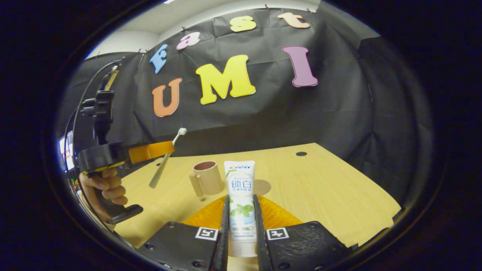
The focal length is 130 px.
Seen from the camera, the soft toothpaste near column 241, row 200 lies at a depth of 113 mm.
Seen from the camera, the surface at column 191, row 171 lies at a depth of 507 mm.
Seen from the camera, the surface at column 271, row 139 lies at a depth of 688 mm.
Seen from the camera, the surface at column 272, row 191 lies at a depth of 295 mm.
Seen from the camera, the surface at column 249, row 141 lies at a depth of 716 mm.
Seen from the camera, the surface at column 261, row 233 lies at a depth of 59 mm.
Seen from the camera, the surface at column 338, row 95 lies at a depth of 498 mm.
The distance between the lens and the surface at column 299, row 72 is 540 mm.
